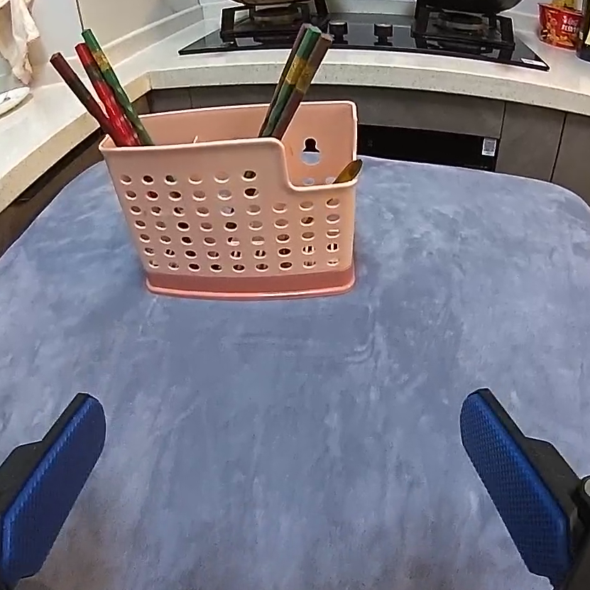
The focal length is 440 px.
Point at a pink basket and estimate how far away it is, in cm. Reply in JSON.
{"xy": [231, 213], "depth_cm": 31.9}
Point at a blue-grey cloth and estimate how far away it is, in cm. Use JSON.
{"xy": [282, 537], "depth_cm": 22.7}
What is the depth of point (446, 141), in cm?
74.5
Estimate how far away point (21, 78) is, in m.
0.82
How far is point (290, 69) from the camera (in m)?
0.25
